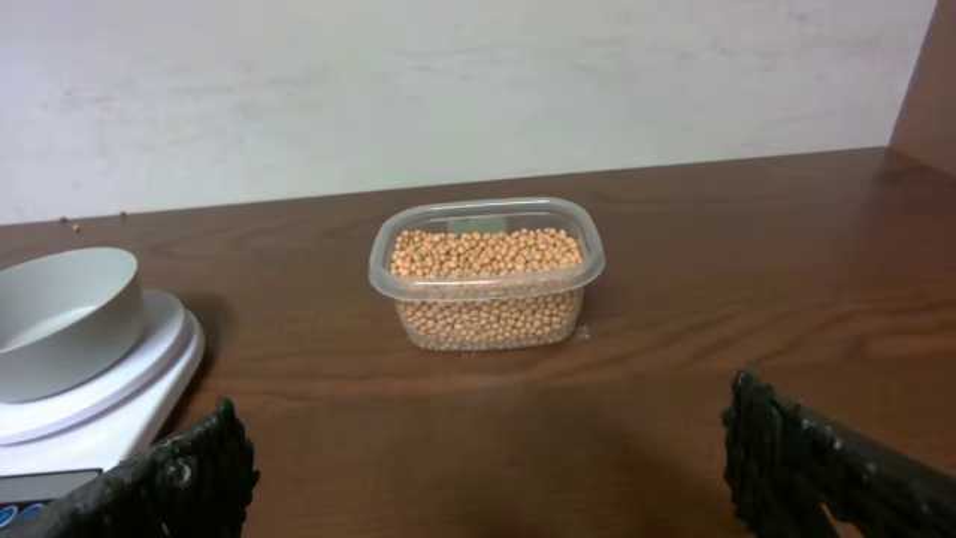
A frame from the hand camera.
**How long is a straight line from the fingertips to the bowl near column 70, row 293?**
around 39.3 centimetres

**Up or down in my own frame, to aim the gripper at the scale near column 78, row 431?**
down

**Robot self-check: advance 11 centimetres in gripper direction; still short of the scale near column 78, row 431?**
yes

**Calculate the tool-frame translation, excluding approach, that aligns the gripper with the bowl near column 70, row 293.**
left 29.8 centimetres / down 9.4 centimetres

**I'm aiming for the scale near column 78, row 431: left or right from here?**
left

